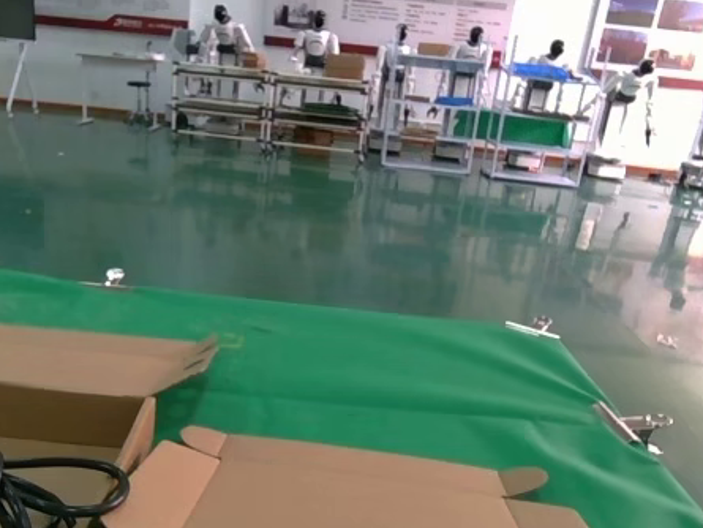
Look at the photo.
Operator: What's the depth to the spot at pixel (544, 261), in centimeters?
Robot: ~384.6 centimeters.
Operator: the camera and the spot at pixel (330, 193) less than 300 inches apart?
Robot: Yes.
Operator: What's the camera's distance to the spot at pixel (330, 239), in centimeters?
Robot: ~376.3 centimeters.
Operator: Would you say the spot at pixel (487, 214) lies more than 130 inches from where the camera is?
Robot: Yes.
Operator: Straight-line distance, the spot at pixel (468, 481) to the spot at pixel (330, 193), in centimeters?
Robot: ~433.7 centimeters.
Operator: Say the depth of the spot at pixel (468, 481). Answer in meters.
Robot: ~0.497 meters.
